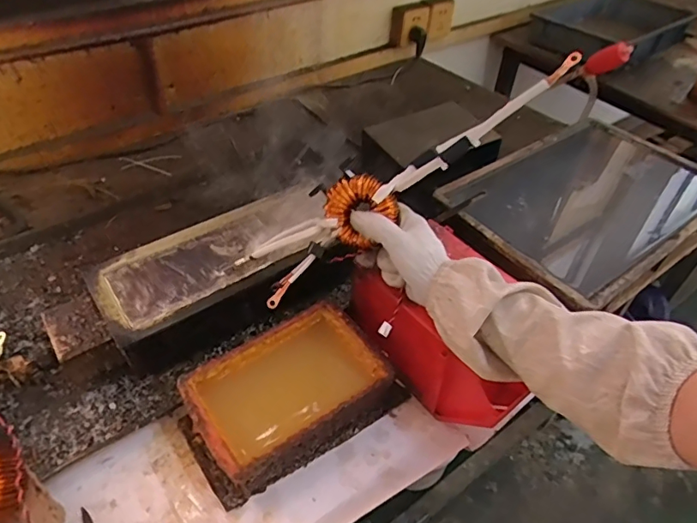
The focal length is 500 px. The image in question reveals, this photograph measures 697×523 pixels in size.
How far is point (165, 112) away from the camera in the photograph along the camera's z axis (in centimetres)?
101.3

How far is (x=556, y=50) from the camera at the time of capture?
1300mm

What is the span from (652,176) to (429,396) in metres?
0.570

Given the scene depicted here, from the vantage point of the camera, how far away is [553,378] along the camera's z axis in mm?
427

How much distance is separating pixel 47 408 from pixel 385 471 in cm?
38.7

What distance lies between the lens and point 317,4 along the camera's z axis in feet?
3.619

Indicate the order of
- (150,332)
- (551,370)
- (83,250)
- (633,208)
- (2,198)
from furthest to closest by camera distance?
(633,208) > (2,198) > (83,250) > (150,332) > (551,370)

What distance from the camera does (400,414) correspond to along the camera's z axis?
0.570 meters

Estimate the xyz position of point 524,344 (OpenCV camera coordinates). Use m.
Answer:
(0.155, 0.073, 0.437)

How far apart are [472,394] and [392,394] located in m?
0.116

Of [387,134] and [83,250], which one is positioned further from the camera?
[387,134]

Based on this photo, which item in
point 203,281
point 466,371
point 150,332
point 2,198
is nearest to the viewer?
point 466,371

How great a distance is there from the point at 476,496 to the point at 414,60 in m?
1.134

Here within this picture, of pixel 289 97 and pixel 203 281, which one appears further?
pixel 289 97

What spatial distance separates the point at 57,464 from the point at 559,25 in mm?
1364

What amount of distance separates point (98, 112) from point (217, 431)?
72.7 centimetres

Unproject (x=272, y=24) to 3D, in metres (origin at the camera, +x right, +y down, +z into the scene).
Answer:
(-0.162, -0.504, 1.055)

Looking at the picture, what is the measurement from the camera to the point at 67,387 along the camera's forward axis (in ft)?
1.904

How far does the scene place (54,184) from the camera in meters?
0.875

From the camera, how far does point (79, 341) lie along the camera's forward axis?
54.1cm

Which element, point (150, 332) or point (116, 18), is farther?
point (116, 18)

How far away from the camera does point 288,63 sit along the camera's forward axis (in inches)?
44.75

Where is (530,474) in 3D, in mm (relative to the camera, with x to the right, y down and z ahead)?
(463, 543, 1262)
